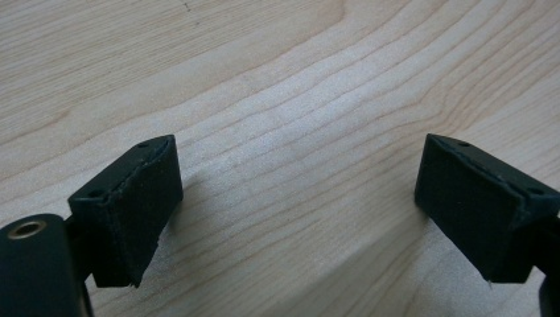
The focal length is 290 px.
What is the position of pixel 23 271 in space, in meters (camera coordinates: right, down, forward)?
(-0.045, 0.020, 0.050)

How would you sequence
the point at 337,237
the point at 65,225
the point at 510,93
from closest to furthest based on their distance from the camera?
1. the point at 65,225
2. the point at 337,237
3. the point at 510,93

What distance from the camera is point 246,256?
9.3 centimetres

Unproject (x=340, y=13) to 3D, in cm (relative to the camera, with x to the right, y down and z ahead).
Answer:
(2.9, -7.0, 13.7)

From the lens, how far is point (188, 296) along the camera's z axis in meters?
0.088

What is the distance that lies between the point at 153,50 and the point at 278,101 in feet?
0.200

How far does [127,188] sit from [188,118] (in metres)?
0.054

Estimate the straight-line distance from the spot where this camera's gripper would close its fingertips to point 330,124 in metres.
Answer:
0.018

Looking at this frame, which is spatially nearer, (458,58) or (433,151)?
(433,151)

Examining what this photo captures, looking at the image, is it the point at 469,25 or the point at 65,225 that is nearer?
the point at 65,225

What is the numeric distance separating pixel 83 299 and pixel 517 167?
0.137 metres

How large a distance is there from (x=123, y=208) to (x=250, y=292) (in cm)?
4.7

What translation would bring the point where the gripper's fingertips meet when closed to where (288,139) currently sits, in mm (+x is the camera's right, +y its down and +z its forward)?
(-2, -3, 2)

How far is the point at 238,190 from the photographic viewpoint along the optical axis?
3.99 inches

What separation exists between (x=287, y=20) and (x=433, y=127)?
8.1 cm

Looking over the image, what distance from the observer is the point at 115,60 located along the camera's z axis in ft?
0.405

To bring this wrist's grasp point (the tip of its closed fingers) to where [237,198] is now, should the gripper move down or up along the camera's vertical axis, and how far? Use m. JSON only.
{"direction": "down", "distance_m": 0.019}

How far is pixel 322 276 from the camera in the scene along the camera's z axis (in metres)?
0.091

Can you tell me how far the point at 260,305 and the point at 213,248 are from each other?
0.076ft

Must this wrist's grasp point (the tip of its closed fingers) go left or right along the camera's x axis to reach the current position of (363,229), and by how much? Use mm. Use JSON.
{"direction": "right", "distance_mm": 24}

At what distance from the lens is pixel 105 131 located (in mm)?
110

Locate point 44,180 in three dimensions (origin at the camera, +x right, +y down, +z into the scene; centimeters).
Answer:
(-8.4, 0.8, 10.2)

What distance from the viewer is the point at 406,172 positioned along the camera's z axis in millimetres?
105

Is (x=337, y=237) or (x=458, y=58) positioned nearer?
(x=337, y=237)

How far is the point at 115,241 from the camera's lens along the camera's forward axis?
0.061 meters

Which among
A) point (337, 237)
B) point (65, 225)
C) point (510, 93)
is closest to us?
point (65, 225)

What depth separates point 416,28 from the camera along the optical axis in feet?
0.440
